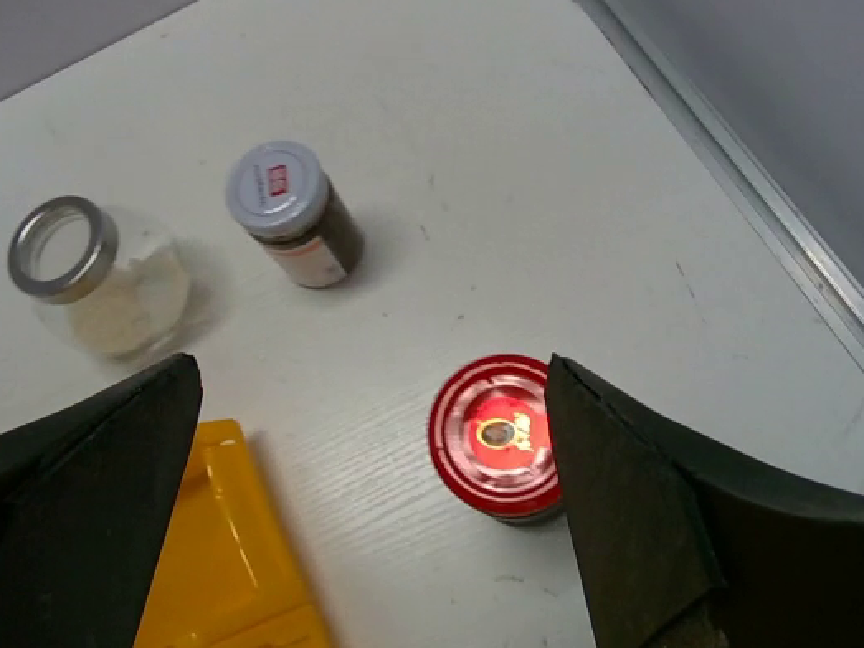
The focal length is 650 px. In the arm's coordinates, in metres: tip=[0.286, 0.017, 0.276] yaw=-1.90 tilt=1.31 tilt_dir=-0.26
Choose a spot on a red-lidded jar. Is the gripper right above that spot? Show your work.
Red-lidded jar: pixel (488, 427)
Going straight down, the gripper lands at: (461, 464)
Gap right in the picture: about 0.012 m
Gap up in the picture: about 0.015 m
Picture right, in the arm's axes = (cos(yaw), sin(yaw)) = (cos(-1.90), sin(-1.90)) = (-0.323, -0.946)
Picture up, in the arm's axes = (-sin(yaw), cos(yaw)) = (0.946, -0.323)
Move = gap right * picture right + gap up * picture up = 0.012 * (-0.323, -0.946) + 0.015 * (0.946, -0.323) = (0.010, -0.016) m
Goal = tip + move = (0.286, 0.017) + (0.010, -0.016) = (0.296, 0.001) m
Distance to move = sqrt(0.010^2 + (-0.016)^2) = 0.019 m
Lined up (within 0.02 m)? 0.019 < 0.02, so yes
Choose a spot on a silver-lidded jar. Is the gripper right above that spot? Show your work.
Silver-lidded jar: pixel (103, 273)
Going straight down, the gripper lands at: (461, 464)
Gap right in the picture: about -0.222 m
Gap up in the picture: about 0.127 m
Picture right, in the arm's axes = (cos(yaw), sin(yaw)) = (cos(-1.90), sin(-1.90)) = (-0.323, -0.946)
Picture up, in the arm's axes = (-sin(yaw), cos(yaw)) = (0.946, -0.323)
Move = gap right * picture right + gap up * picture up = -0.222 * (-0.323, -0.946) + 0.127 * (0.946, -0.323) = (0.192, 0.169) m
Goal = tip + move = (0.286, 0.017) + (0.192, 0.169) = (0.478, 0.186) m
Distance to move = sqrt(0.192^2 + 0.169^2) = 0.256 m
Lined up (within 0.02 m)? 0.256 >= 0.02, so no
